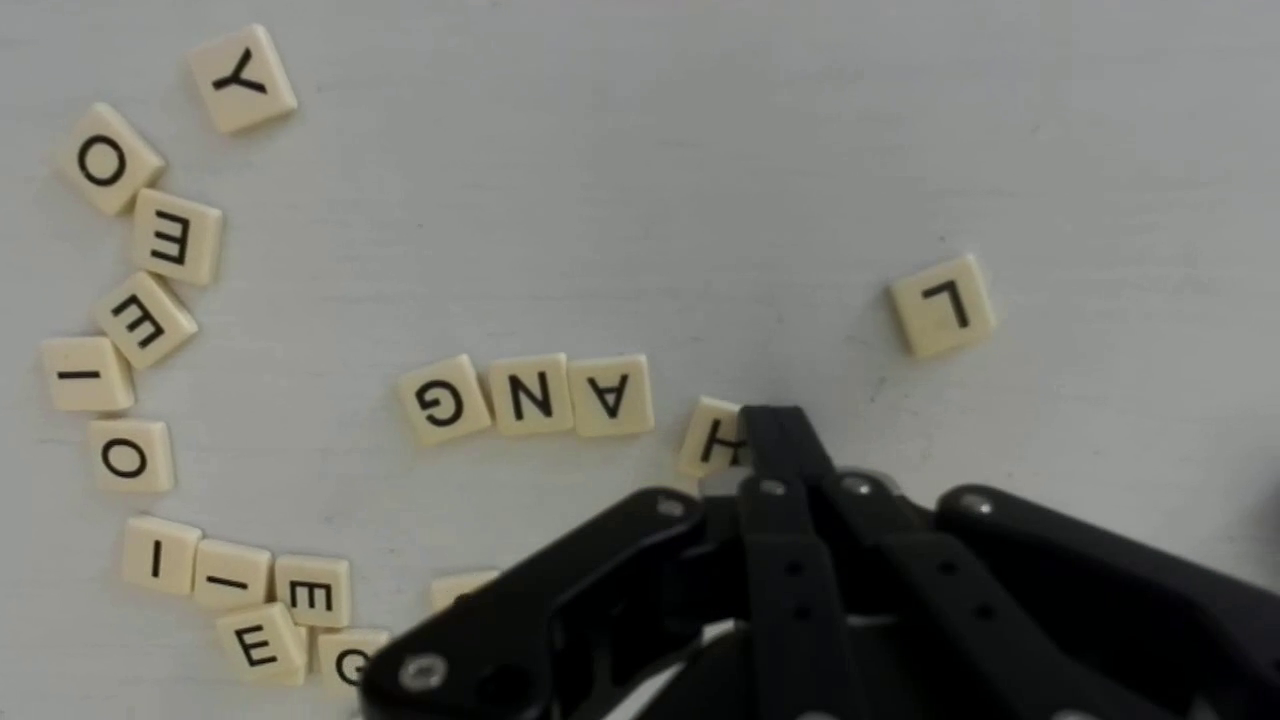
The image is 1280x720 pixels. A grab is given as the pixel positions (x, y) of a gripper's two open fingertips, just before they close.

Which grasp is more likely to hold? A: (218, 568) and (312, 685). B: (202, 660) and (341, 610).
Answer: B

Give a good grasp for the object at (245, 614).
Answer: [[198, 643], [336, 612]]

